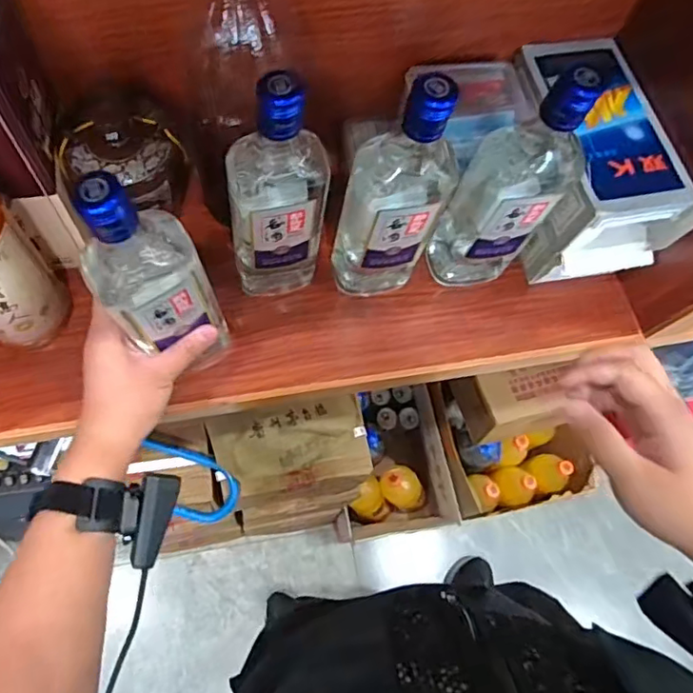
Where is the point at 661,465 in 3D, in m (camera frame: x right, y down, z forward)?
(0.194, 0.073, 0.383)

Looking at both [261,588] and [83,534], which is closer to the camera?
[83,534]

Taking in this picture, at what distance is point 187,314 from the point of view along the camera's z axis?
40.3 centimetres

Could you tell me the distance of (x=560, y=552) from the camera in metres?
1.410

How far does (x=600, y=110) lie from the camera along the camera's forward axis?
51.4 centimetres

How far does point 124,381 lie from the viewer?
0.410m

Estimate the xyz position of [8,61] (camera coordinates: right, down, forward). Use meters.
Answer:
(-0.225, -0.189, 0.342)

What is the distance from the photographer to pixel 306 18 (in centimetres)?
45.5

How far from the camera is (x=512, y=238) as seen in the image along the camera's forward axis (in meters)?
0.503

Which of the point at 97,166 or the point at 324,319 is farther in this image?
the point at 324,319

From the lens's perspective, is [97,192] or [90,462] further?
[90,462]

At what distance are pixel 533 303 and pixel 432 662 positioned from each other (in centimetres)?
36.4

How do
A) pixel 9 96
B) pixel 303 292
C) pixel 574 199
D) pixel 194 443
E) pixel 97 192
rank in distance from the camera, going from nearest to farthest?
pixel 97 192 < pixel 9 96 < pixel 574 199 < pixel 303 292 < pixel 194 443

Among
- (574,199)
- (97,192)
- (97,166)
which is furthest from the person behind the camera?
(574,199)

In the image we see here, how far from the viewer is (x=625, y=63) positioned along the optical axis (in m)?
0.534

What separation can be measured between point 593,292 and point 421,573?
1.016 m

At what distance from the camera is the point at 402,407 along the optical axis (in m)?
1.431

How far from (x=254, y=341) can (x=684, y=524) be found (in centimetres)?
35.7

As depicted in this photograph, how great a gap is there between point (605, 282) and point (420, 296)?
180mm

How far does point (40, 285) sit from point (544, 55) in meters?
0.485

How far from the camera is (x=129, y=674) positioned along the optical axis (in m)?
1.222

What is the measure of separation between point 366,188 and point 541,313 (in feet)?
0.819

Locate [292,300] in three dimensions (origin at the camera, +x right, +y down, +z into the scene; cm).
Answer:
(-5.6, -4.6, 55.0)
